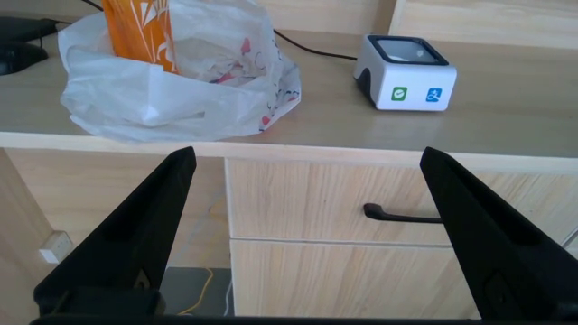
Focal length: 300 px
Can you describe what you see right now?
I see a wooden counter with a white plastic bag holding something orange and a small white payment scanner, above light wood drawers with a black handle, with my black gripper fingers in front.
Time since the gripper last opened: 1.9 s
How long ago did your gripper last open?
My gripper last opened 1.9 s ago.
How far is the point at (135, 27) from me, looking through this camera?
About 11.0 inches
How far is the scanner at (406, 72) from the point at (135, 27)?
About 11.6 inches
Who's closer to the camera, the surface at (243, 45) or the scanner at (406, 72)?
The scanner at (406, 72)
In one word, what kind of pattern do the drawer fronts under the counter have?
Woodgrain
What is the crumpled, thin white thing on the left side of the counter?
It is a plastic bag.
